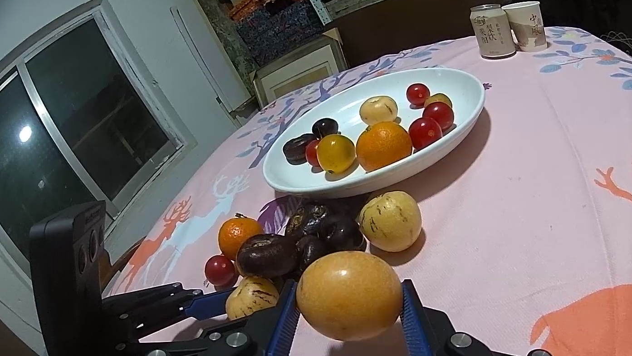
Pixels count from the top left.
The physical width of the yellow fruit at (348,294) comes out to forty-four millimetres.
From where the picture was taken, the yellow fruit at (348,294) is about one hundred two millimetres away.
